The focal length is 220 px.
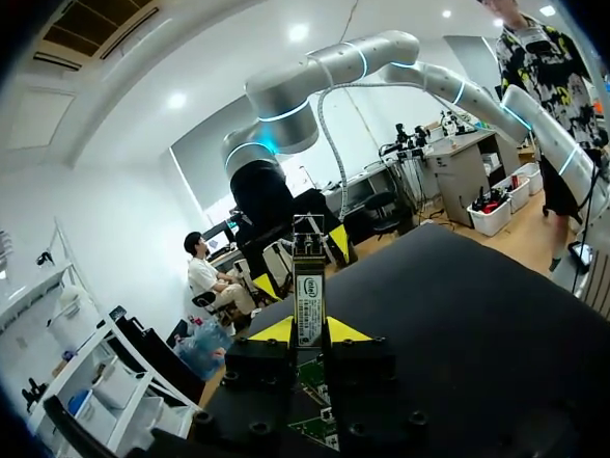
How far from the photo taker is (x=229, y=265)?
106.55 inches

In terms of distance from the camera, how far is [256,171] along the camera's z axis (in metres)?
0.256

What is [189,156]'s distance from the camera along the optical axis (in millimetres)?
2880

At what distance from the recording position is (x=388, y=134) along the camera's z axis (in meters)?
2.732

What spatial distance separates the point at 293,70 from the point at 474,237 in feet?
6.273

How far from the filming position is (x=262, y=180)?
262mm

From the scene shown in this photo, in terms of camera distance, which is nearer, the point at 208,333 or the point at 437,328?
the point at 437,328

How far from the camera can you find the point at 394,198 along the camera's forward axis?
1.982 meters

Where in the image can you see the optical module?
(308, 284)

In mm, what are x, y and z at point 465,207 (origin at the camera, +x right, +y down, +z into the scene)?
(1434, -209, 1569)

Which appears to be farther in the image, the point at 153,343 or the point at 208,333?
the point at 208,333

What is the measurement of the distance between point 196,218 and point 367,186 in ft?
8.384

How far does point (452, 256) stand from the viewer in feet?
1.439

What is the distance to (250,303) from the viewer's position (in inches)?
78.69

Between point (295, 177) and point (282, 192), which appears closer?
point (282, 192)

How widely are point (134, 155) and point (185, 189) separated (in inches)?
40.52

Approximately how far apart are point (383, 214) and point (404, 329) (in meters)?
2.514

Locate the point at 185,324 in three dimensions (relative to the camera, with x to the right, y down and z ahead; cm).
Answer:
(-137.9, 107.8, 205.5)
